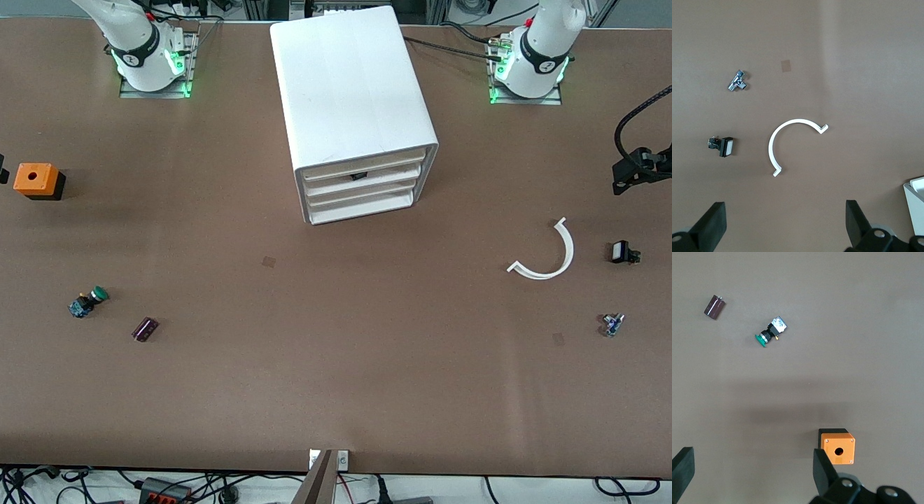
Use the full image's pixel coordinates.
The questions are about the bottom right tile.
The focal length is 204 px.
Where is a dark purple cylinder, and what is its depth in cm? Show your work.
Pixel: (715, 306)
Opposite edges: (709, 316), (720, 297)
Apparent span = sqrt((720 - 709)^2 + (316 - 297)^2) = 22 px
Actual span ≈ 5.3 cm
Depth = focal length * actual span / apparent span = 204 * 5.3 / 22 = 49.1 cm
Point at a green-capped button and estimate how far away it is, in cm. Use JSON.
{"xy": [770, 333], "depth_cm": 50.1}
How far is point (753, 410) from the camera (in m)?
0.557
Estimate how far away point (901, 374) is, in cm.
53.6
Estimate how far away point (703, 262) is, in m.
0.493
